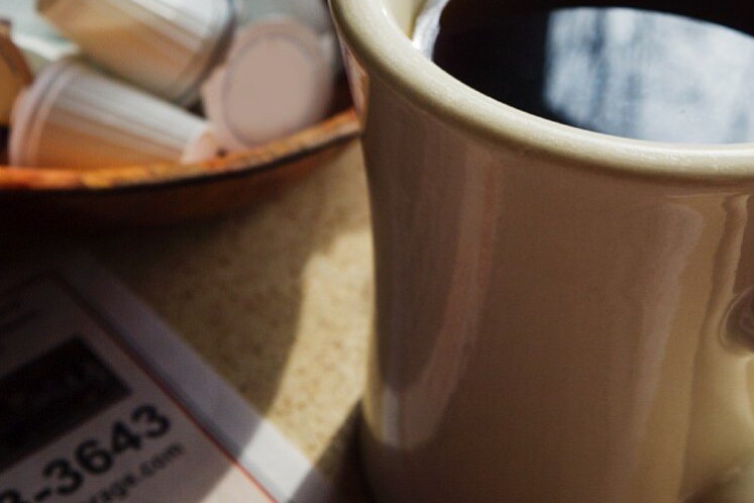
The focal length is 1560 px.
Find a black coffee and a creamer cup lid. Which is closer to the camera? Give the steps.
Black coffee: at (647, 44), depth ~ 23.1 cm
Creamer cup lid: at (268, 84), depth ~ 28.0 cm
Depths: 23.1 < 28.0
Closer: black coffee
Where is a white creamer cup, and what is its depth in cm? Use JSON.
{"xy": [100, 123], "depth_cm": 27.0}
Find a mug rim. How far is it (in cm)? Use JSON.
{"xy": [635, 155], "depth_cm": 17.9}
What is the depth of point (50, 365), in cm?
25.9
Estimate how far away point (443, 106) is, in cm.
18.4
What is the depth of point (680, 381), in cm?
19.9
